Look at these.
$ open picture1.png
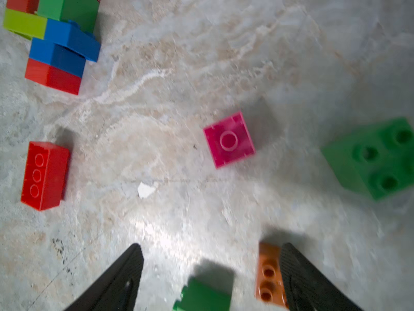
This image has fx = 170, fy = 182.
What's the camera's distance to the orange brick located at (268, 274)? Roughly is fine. Around 126 millimeters.
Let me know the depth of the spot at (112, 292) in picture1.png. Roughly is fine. Around 70 millimeters.
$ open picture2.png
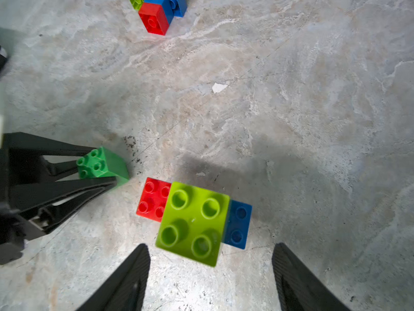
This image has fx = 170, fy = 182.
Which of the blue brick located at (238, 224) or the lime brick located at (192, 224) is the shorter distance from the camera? The lime brick.
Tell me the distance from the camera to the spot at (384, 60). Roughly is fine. Around 216 millimeters.
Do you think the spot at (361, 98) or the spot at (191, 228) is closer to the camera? The spot at (191, 228).
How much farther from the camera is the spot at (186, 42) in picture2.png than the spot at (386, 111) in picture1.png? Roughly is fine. 143 millimeters.
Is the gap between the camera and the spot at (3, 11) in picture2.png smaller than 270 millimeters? Nope.
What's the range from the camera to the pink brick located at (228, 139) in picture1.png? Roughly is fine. Around 132 millimeters.
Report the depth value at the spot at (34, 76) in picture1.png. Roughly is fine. Around 170 millimeters.
